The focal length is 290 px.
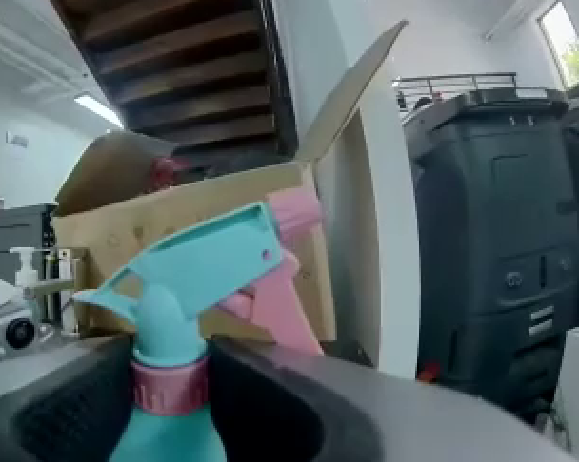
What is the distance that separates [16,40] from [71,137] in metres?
1.744

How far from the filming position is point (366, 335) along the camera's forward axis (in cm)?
76.6

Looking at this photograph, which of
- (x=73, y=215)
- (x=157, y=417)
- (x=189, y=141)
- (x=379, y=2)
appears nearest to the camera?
(x=157, y=417)

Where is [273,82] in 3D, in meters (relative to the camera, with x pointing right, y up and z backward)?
(-0.058, 1.004, -1.860)

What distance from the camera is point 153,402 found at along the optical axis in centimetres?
9.0

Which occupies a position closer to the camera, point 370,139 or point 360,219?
point 370,139

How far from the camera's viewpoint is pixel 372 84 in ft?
2.152

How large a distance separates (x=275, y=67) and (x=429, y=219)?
4.808 feet

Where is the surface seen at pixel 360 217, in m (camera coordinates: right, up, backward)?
(0.180, 0.032, -0.768)

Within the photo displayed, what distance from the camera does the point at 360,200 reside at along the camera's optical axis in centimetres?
75.1

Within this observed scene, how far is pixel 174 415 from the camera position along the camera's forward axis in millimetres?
93

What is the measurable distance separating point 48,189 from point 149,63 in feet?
6.523

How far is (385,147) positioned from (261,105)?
1.572 metres

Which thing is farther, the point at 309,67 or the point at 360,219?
the point at 309,67

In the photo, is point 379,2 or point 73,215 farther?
point 379,2

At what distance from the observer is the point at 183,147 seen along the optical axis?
2248 millimetres

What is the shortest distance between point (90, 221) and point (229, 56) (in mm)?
1732

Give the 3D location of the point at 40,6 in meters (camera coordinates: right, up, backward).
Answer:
(-1.463, 1.495, -1.039)

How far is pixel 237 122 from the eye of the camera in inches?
85.33

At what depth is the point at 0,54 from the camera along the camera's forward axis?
1193mm

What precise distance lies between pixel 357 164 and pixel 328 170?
0.289 meters

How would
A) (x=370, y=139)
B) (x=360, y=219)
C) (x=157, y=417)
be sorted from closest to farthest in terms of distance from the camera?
(x=157, y=417) → (x=370, y=139) → (x=360, y=219)

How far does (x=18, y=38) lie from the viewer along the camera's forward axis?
1152 mm
